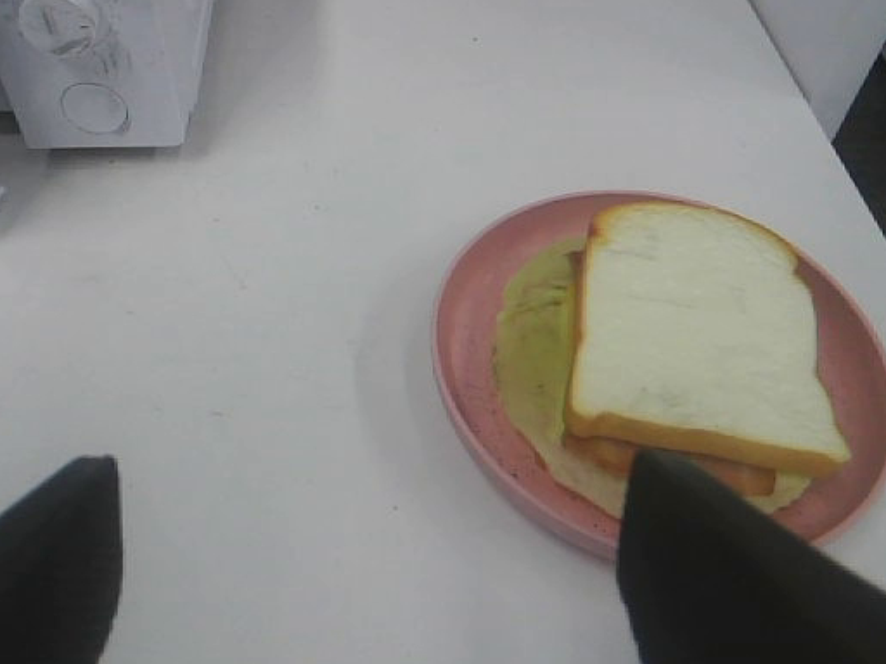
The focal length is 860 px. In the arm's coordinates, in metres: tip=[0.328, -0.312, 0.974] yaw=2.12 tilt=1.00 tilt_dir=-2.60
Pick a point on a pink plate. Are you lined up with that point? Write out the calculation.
Pink plate: pixel (468, 360)
Spot straight below the gripper: below the picture
Gap right in the picture ≈ 0.057 m
Gap up in the picture ≈ 0.180 m
Picture right, in the arm's axes = (cos(yaw), sin(yaw)) = (cos(2.12), sin(2.12)) = (-0.522, 0.853)
Picture up, in the arm's axes = (-sin(yaw), cos(yaw)) = (-0.853, -0.522)
Move = gap right × picture right + gap up × picture up = 0.057 × (-0.522, 0.853) + 0.180 × (-0.853, -0.522) = (-0.183, -0.045) m
Goal = tip + move = (0.328, -0.312) + (-0.183, -0.045) = (0.145, -0.357) m
Length of the move = √((-0.183)² + (-0.045)²) = 0.188 m
Lined up (within 0.02 m)? 0.188 ≥ 0.02, so no
